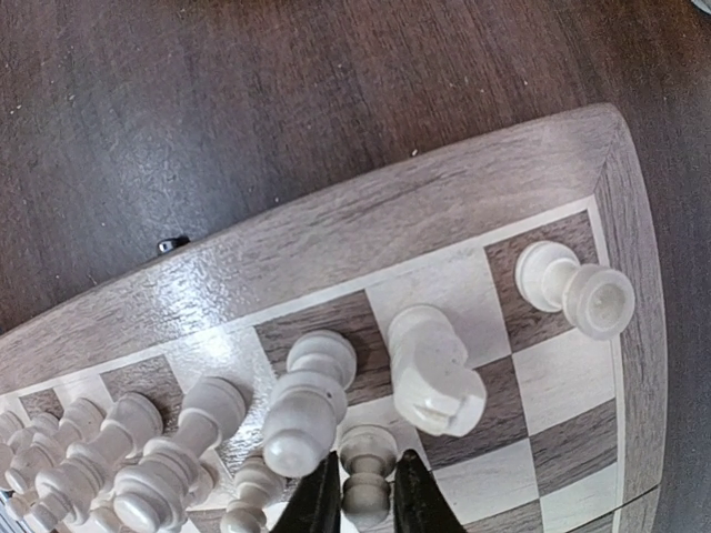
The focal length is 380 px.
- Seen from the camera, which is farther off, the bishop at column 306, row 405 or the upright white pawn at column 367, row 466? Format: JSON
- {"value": "upright white pawn"}
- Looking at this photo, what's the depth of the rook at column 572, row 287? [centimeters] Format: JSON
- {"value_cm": 6.2}
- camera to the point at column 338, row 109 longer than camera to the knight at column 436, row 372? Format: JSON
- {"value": true}
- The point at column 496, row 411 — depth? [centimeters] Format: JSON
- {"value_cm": 9.5}
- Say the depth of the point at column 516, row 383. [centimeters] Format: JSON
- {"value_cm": 9.3}
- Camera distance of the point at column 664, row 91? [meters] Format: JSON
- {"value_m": 0.099}
